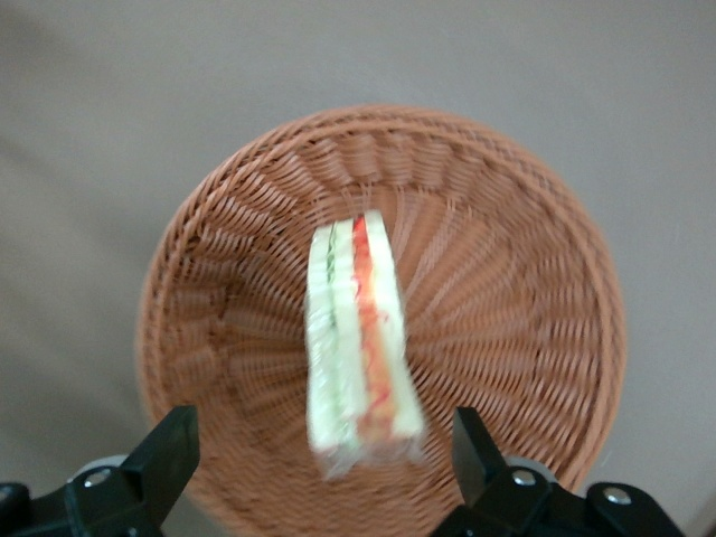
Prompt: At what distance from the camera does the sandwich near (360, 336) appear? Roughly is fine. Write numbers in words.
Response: Eight inches

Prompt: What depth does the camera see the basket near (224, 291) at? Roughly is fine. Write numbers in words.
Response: Twelve inches

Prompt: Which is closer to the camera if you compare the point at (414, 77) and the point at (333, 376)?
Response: The point at (333, 376)

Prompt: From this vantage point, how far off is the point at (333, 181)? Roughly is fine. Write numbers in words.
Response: Eleven inches

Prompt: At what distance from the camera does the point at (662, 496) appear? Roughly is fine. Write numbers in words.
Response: Thirteen inches

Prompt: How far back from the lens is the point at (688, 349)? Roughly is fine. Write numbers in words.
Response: Twelve inches

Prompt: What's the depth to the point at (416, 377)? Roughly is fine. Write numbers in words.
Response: Twelve inches

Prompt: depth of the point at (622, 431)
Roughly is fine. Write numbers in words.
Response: Thirteen inches

